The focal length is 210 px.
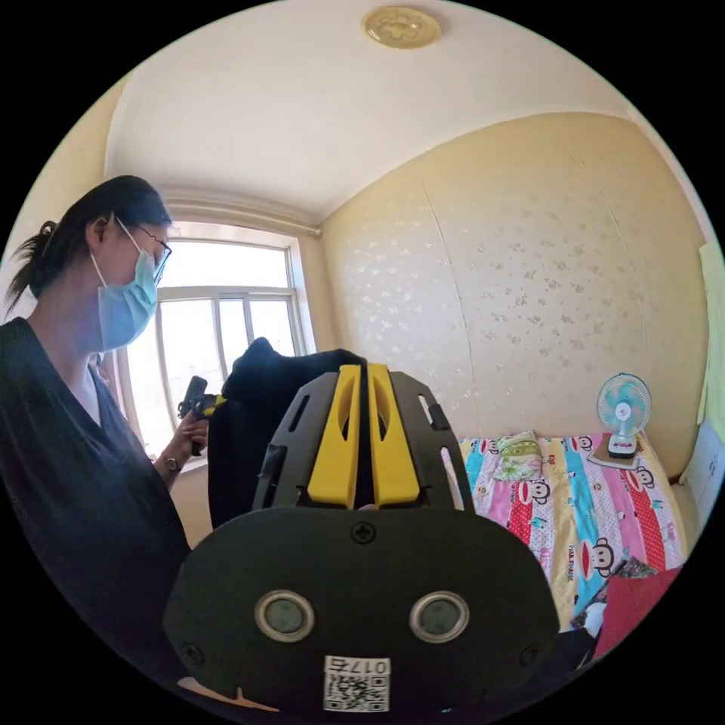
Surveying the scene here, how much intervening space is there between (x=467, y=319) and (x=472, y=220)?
75.7cm

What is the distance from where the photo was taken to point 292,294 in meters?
2.23

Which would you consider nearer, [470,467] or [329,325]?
[470,467]

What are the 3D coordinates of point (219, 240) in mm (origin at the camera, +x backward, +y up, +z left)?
(-1674, 1369, 1533)

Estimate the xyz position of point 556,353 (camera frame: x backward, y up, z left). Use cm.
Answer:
(-103.0, 12.0, -120.8)

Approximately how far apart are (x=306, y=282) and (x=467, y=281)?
163.1 centimetres

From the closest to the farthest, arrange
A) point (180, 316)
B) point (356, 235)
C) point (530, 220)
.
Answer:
point (530, 220) < point (180, 316) < point (356, 235)

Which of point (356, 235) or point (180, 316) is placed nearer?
point (180, 316)

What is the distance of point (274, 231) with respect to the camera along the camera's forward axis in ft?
6.21

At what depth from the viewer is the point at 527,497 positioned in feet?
2.45

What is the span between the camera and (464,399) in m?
1.51

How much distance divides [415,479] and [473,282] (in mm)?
1613

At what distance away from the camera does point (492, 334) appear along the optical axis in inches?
51.62

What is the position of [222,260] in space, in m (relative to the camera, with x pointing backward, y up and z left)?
(-1.722, 1.129, 1.465)

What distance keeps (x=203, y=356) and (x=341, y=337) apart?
1.40m

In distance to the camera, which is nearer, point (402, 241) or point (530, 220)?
point (530, 220)

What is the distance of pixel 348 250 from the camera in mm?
2061

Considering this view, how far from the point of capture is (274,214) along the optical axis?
1857 mm

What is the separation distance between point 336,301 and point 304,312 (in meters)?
0.37

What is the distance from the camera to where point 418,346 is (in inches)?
67.63

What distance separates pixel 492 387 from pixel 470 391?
169 mm

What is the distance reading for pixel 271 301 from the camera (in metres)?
2.10

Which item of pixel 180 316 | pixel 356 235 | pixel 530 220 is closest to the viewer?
pixel 530 220
